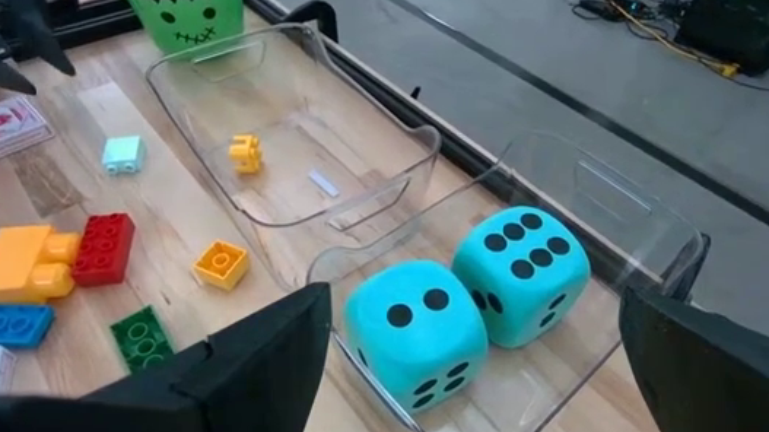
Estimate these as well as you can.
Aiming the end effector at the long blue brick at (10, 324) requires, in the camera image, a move down.
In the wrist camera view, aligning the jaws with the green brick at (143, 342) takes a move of 0.23 m left and 0.15 m down.
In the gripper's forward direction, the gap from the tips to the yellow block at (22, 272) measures 0.23 m.
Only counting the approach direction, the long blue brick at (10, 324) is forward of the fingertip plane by 0.21 m.
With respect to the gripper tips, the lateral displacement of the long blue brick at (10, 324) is 0.33 m left.
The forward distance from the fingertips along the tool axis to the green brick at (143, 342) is 0.20 m.
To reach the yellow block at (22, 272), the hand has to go left.
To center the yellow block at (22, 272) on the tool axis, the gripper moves 0.33 m left and 0.11 m down.
